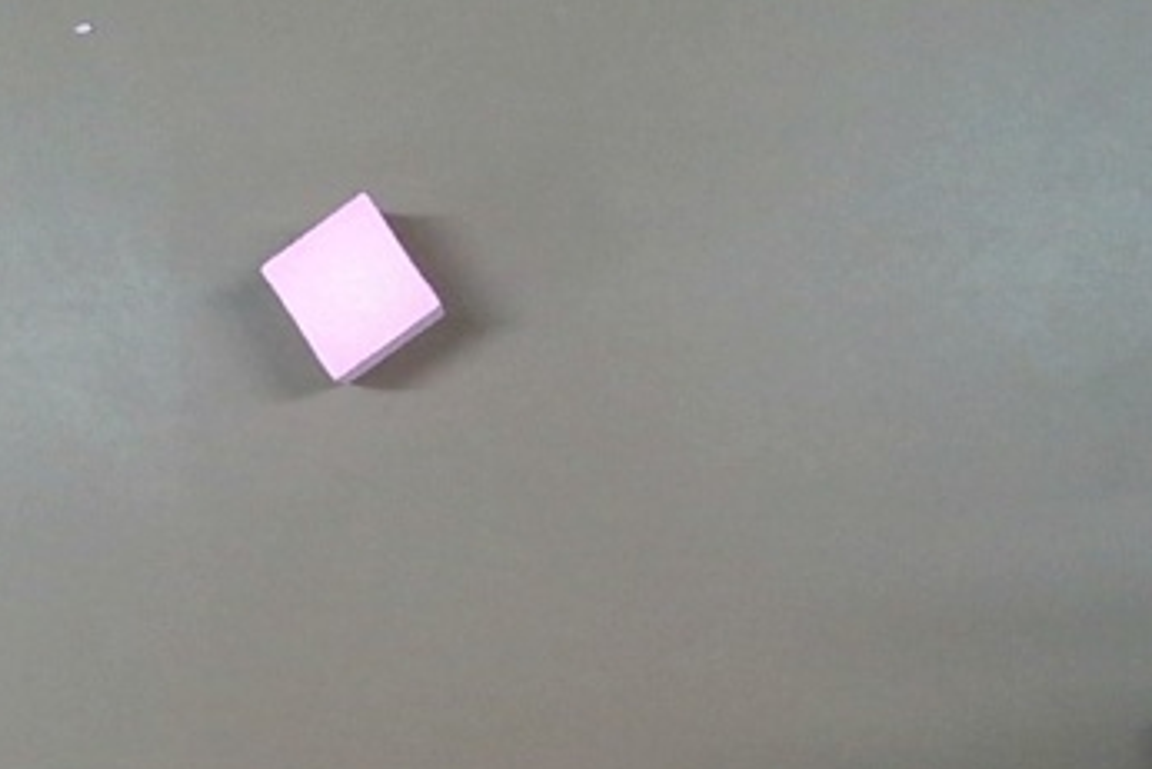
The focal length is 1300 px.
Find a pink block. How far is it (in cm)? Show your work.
Pixel: (354, 291)
Edges: (312, 230), (393, 351)
Span in the image = sqrt((393 - 312)^2 + (351 - 230)^2) = 146 px
Actual span: about 6.6 cm
Distance = focal length * actual span / span in the image = 1300 * 6.6 / 146 = 58.8 cm
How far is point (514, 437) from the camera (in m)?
0.65
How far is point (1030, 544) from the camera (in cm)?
63.8
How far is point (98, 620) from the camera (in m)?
0.67
